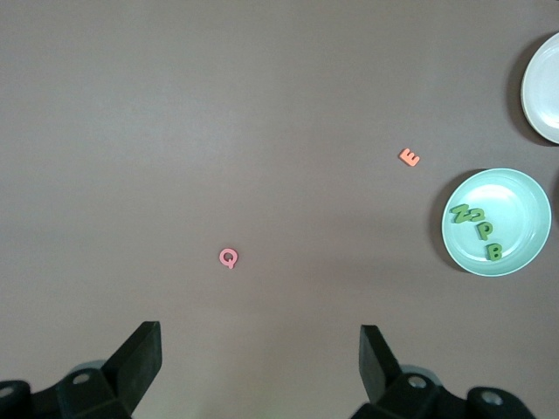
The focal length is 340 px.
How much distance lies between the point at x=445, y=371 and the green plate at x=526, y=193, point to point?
~37.5 centimetres
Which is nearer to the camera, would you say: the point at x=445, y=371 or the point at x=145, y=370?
the point at x=145, y=370
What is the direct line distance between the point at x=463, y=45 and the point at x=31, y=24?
~74.9 centimetres
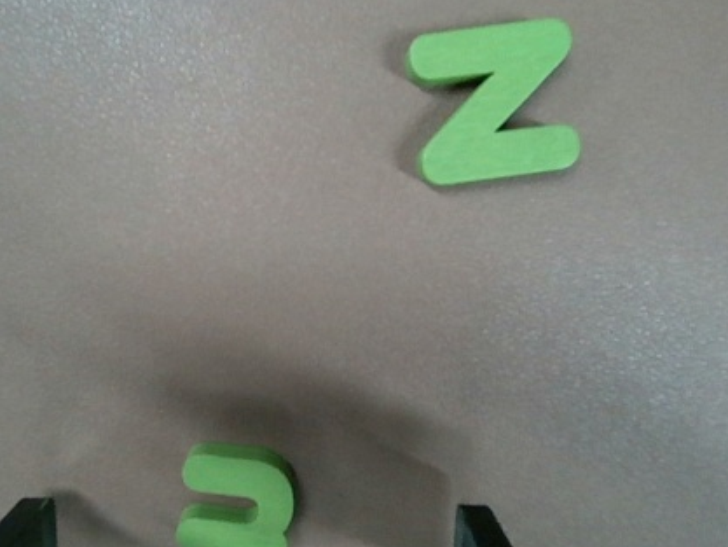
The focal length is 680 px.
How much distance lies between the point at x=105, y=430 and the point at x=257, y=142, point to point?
~7.1 centimetres
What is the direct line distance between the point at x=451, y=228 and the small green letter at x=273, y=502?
~7.0 centimetres
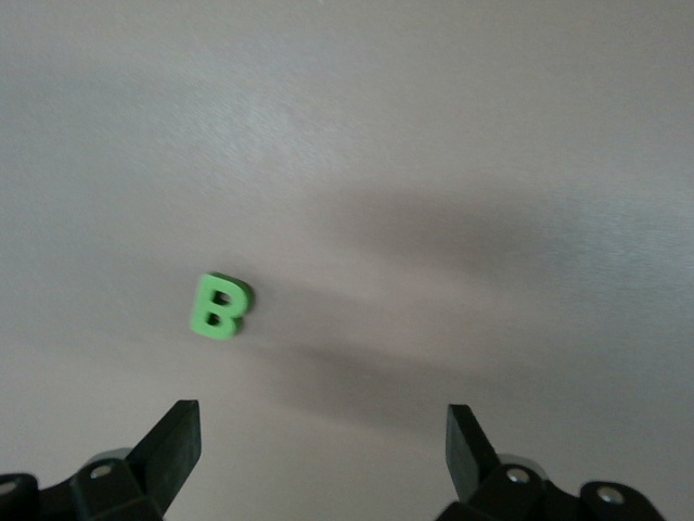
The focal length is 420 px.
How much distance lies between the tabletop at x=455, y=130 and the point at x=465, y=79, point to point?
~2.2 centimetres
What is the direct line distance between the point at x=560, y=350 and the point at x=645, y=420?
~5.6 centimetres
